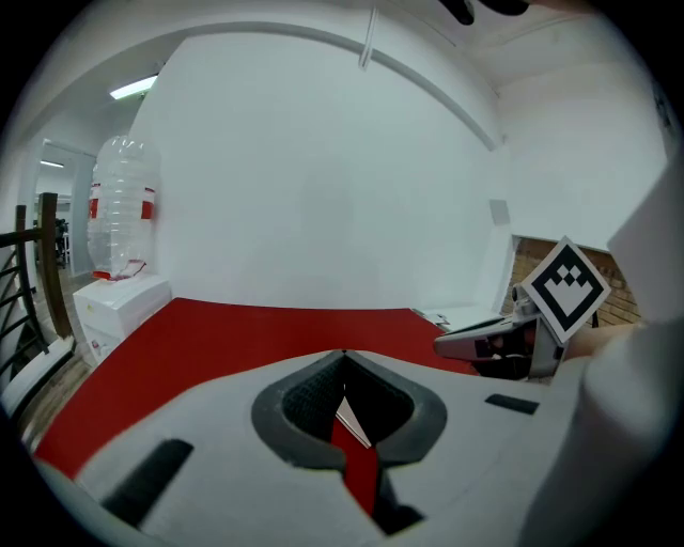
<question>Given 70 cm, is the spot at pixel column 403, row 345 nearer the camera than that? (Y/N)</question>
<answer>Y</answer>
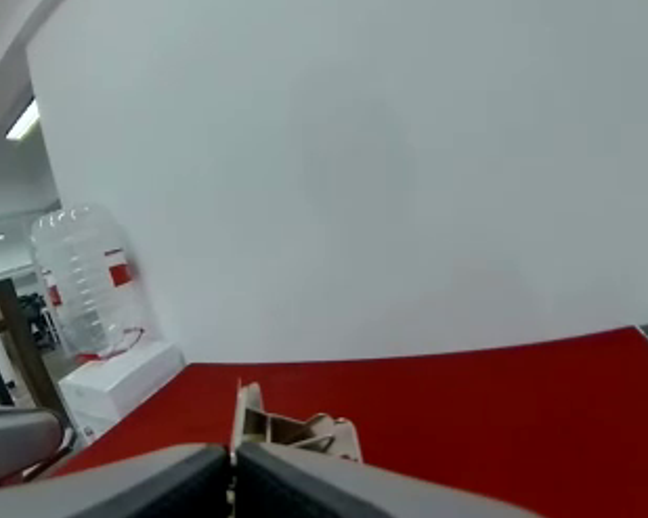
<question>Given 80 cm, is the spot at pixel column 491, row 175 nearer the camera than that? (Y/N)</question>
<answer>Y</answer>
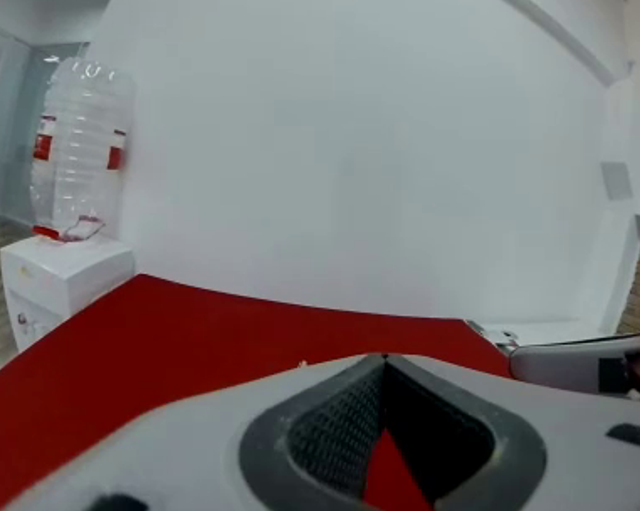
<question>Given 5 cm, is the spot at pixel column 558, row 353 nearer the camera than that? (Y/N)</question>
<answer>N</answer>
